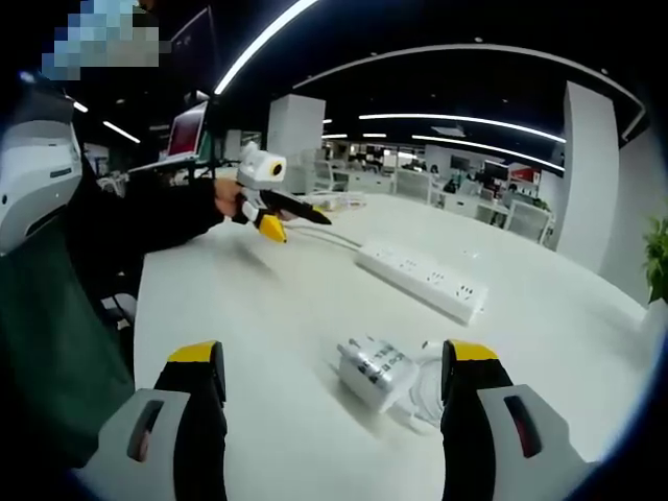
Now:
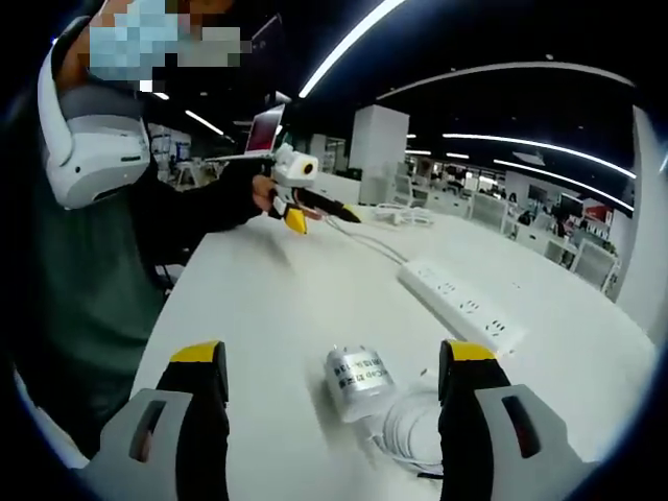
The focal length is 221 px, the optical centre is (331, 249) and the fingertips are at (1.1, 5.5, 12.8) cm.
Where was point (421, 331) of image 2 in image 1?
[398, 309]
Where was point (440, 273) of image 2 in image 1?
[398, 252]
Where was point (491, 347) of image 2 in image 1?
[464, 310]
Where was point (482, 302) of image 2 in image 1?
[446, 272]
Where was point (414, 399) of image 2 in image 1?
[428, 367]
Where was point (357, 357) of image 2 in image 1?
[372, 349]
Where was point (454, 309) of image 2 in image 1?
[422, 283]
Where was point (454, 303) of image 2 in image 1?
[420, 277]
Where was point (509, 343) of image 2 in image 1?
[479, 303]
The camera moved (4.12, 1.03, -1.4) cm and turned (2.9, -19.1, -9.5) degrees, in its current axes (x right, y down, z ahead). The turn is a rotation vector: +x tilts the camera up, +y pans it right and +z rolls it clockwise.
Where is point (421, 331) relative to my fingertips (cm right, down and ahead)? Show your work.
In image 1: (398, 309)
Lens distortion: too large to triangulate
Depth ≈ 22.9 cm
Right of the camera ≈ 10.4 cm
Down from the camera ≈ 9.6 cm
Offset = (right, down, depth) - fingertips = (10.4, 9.6, 22.9) - (1.1, 5.5, 12.8) = (9.3, 4.1, 10.1) cm
Between the fingers? no
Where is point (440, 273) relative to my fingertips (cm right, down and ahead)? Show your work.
In image 1: (398, 252)
Lens distortion: too large to triangulate
Depth ≈ 29.0 cm
Right of the camera ≈ 15.8 cm
Down from the camera ≈ 3.6 cm
Offset = (right, down, depth) - fingertips = (15.8, 3.6, 29.0) - (1.1, 5.5, 12.8) = (14.7, -1.9, 16.2) cm
Between the fingers? no
